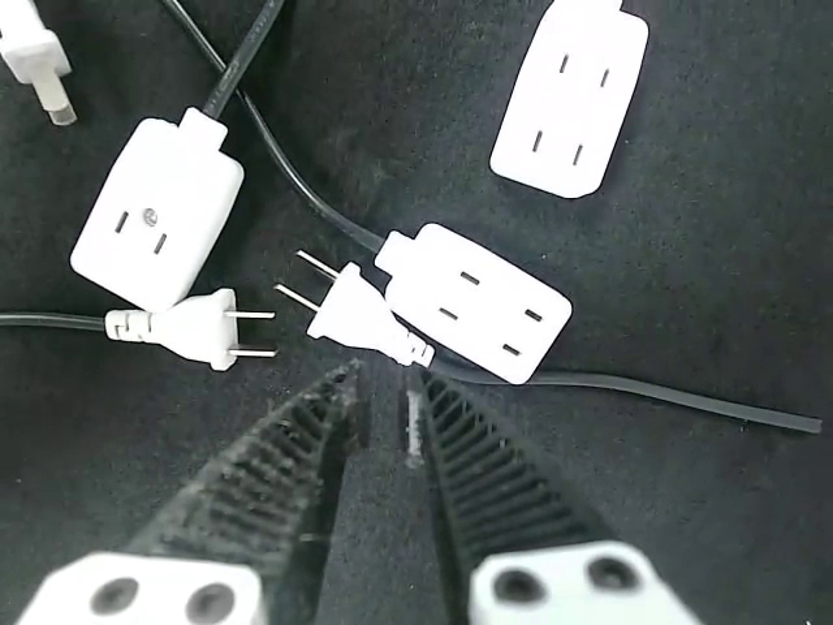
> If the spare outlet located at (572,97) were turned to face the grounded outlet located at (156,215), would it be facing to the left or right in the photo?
left
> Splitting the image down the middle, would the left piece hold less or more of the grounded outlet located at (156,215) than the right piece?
more
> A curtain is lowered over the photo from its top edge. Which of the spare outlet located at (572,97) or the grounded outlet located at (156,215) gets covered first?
the spare outlet
